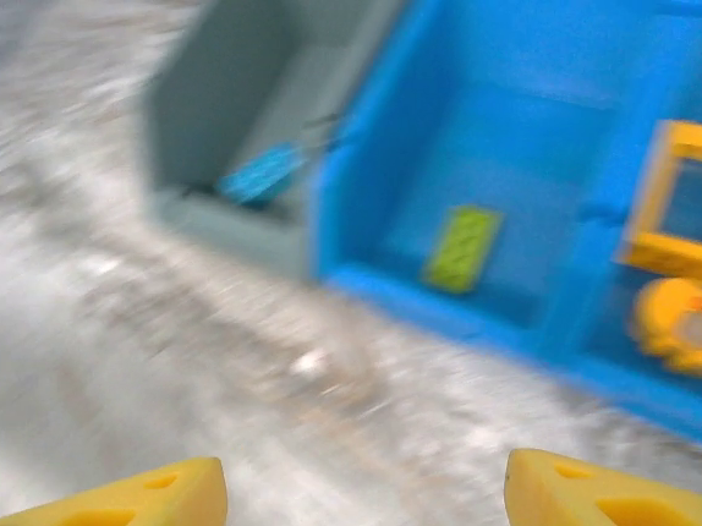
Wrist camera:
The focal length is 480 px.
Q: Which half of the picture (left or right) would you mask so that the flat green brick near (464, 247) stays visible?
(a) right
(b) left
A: b
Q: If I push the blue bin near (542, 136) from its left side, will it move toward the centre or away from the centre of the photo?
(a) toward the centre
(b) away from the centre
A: b
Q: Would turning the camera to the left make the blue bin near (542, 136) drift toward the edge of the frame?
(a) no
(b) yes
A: b
